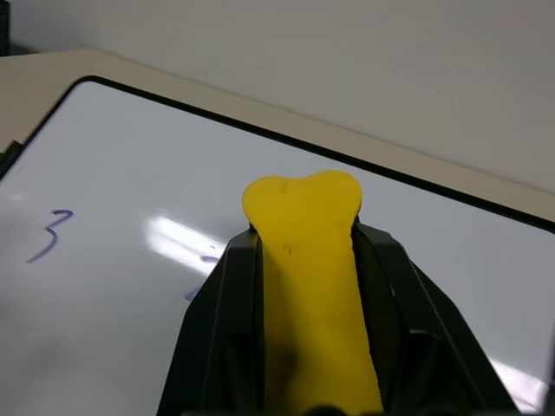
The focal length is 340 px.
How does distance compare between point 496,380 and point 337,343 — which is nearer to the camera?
point 496,380

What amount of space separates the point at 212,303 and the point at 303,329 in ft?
0.091

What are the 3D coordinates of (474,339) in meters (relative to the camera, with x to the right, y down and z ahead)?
(0.037, 0.024, 0.062)

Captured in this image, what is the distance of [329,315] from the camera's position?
84mm

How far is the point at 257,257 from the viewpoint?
3.31 inches

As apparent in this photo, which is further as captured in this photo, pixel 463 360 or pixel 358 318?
pixel 358 318

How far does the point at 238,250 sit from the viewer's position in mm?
84

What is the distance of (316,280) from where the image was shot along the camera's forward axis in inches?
3.50

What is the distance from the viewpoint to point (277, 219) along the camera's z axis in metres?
0.097

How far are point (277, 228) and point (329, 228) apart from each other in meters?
0.015

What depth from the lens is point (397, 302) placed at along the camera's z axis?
0.218 ft

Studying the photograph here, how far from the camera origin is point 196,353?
60 mm

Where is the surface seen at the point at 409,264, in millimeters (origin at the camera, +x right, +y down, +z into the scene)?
(30, 13, 76)

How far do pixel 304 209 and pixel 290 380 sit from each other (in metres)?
0.045

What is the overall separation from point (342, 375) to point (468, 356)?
2.9 centimetres

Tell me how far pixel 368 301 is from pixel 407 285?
0.55 inches

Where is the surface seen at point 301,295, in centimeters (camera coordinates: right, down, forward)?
(0.7, 2.3, 8.8)

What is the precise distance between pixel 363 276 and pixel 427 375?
0.027 metres

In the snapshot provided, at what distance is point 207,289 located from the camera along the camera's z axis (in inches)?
2.87

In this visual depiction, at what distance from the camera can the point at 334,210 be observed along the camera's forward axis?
0.322ft

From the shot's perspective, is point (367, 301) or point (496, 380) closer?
point (496, 380)
